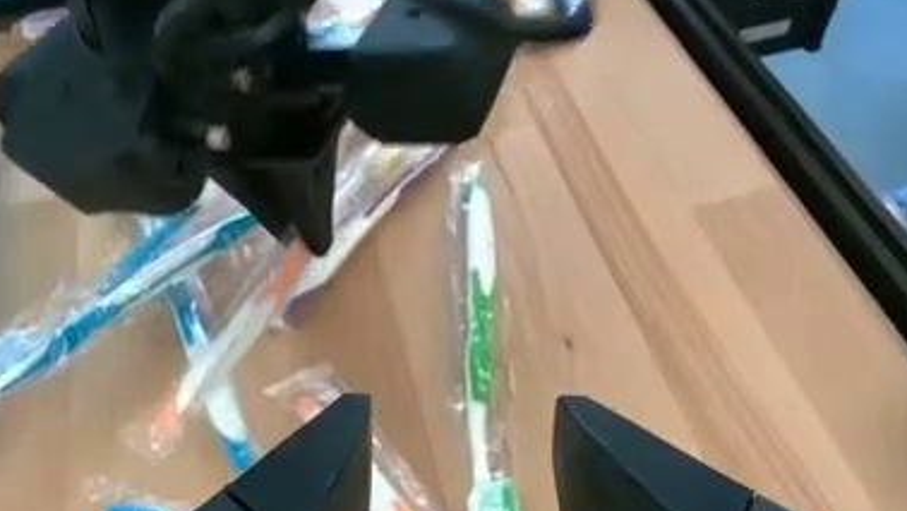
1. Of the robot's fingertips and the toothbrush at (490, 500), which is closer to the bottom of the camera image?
the toothbrush at (490, 500)
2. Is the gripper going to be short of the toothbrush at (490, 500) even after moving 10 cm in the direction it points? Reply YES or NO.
YES
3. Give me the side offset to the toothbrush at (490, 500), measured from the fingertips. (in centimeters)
2.6 to the right
